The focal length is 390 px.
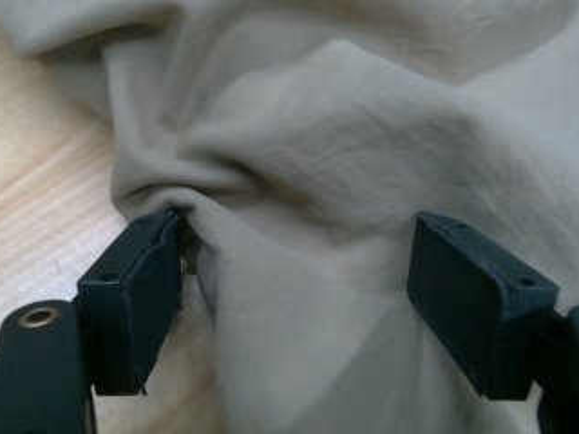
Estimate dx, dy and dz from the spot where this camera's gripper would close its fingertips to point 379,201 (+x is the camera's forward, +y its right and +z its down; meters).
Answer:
(-0.015, 0.021, -0.010)

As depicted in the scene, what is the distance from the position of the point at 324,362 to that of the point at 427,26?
0.10 metres

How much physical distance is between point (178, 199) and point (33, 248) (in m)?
0.05

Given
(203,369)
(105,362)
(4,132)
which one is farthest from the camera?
(4,132)

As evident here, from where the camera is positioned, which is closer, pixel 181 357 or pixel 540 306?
pixel 540 306

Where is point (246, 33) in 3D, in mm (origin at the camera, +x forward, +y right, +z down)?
(105, -12, -50)

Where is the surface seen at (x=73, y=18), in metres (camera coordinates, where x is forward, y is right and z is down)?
(0.095, -0.055, -0.051)

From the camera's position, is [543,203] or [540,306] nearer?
[540,306]

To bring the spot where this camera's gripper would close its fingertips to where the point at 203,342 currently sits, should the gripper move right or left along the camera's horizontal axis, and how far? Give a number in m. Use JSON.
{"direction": "left", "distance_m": 0.020}

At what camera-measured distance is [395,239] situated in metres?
0.10

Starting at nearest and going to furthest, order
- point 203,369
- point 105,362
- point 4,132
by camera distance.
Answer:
point 105,362 → point 203,369 → point 4,132

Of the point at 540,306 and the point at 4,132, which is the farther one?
the point at 4,132

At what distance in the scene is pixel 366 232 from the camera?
0.10 m

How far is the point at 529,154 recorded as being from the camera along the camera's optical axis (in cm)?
9.9

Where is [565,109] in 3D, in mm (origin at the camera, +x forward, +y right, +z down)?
(119, 79, -31)

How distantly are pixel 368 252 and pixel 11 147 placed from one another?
111 mm

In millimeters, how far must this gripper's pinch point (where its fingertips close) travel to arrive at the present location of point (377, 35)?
65

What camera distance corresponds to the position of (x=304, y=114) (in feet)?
0.31

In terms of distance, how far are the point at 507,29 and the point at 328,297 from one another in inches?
4.00

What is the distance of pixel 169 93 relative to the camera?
0.10 meters

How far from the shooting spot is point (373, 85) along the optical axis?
99 millimetres

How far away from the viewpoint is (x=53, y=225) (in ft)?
0.35

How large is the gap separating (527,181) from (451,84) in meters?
0.04

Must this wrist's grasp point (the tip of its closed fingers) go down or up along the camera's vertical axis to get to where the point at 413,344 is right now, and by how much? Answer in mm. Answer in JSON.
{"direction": "down", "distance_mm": 22}

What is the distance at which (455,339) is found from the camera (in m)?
0.08

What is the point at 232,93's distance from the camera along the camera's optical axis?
102mm

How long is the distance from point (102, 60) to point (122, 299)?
0.248 feet
